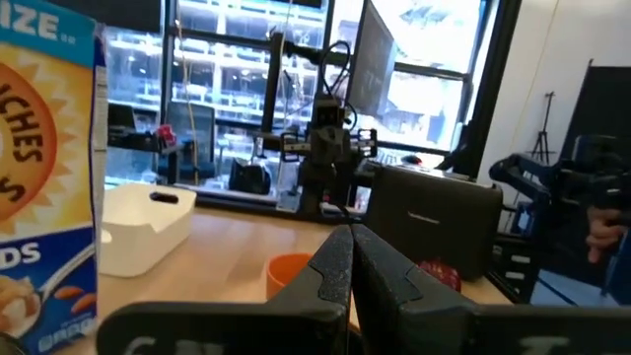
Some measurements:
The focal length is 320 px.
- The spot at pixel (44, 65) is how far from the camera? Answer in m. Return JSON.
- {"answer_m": 0.259}
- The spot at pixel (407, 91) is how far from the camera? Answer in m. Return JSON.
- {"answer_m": 3.537}
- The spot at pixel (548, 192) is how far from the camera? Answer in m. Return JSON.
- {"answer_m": 0.786}
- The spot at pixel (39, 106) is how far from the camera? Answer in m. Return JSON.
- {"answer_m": 0.264}
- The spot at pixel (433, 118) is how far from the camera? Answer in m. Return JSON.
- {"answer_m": 3.576}
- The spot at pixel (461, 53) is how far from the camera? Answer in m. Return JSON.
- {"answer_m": 3.435}
